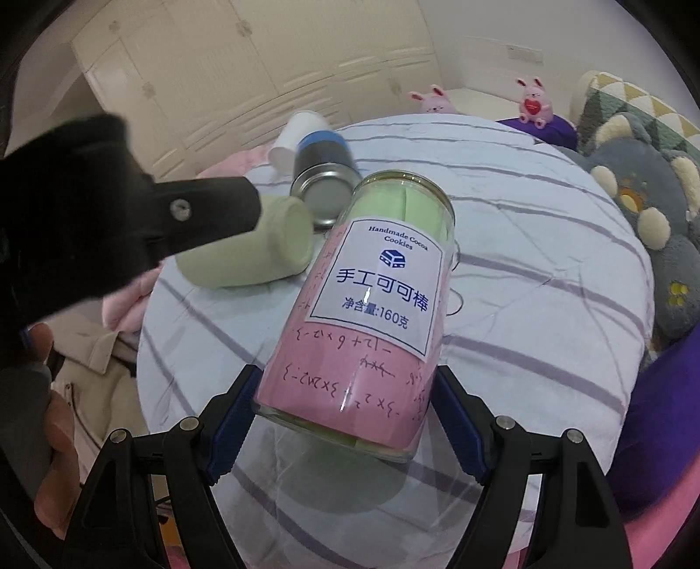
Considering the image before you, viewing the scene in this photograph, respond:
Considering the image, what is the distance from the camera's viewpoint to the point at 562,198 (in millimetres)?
160

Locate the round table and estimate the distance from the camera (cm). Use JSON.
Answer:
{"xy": [546, 306], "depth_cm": 12.1}

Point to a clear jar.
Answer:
(362, 315)

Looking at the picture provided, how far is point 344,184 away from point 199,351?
0.577 feet

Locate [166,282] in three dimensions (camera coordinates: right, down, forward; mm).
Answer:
(-227, -24, 291)

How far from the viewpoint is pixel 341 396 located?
0.08 metres

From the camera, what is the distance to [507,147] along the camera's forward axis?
0.23 meters

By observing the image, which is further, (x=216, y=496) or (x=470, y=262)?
(x=470, y=262)

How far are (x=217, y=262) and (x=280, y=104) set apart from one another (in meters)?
1.86

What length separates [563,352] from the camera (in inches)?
4.04

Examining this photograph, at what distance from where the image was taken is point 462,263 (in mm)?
161

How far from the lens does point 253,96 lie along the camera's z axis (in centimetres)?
136.8

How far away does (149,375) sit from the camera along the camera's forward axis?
19.6cm

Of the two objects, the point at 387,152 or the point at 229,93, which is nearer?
the point at 387,152

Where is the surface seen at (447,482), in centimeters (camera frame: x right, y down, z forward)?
(4.4, 7.8, 9.1)

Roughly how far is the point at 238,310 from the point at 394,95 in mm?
2029

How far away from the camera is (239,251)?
0.18m

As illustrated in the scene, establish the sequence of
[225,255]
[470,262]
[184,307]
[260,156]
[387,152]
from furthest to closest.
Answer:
[260,156]
[387,152]
[184,307]
[225,255]
[470,262]

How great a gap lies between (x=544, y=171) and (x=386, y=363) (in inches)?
9.89
